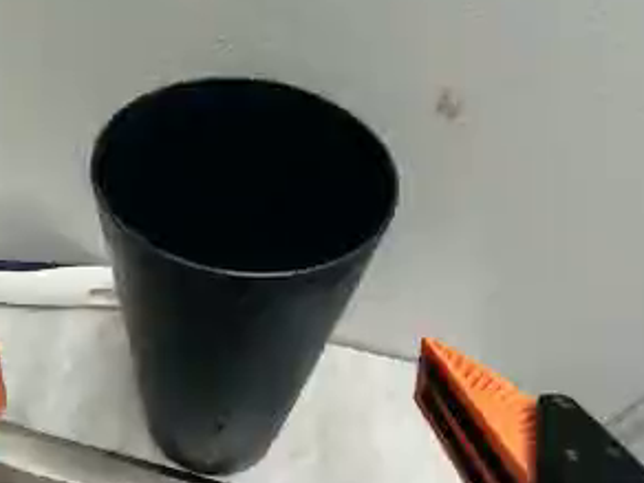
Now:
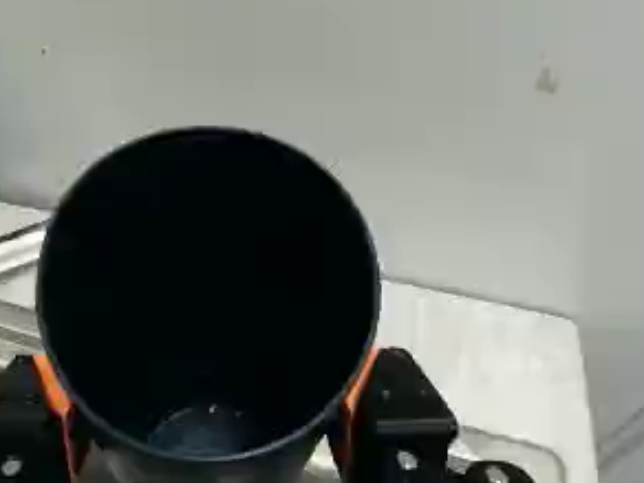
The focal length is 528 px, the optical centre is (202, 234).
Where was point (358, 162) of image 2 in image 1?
hidden
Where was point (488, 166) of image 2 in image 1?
hidden
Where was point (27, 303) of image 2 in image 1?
out of view
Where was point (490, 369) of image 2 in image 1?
[384, 442]
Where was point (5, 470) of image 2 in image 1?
on the gripper
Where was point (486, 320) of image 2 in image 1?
[381, 380]
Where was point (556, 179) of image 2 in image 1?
[459, 224]
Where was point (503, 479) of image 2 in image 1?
on the gripper
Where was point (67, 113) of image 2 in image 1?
out of view
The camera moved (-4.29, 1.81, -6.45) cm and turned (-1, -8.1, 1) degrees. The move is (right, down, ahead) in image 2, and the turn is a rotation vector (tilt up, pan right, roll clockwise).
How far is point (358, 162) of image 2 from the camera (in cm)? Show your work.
Match in image 1: hidden, so can't triangulate
Depth by eye ~ 30.9 cm
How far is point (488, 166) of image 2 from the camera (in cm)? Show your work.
Match in image 1: hidden, so can't triangulate
Depth by eye ~ 28.2 cm
